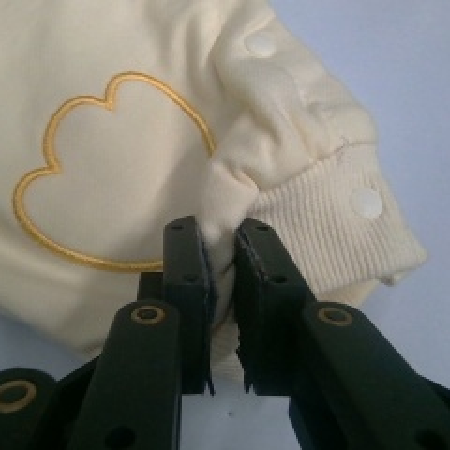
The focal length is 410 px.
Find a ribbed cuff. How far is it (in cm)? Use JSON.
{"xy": [327, 225], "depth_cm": 9.3}
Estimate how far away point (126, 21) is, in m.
0.128
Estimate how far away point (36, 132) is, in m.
0.110
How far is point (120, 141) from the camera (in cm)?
11.3
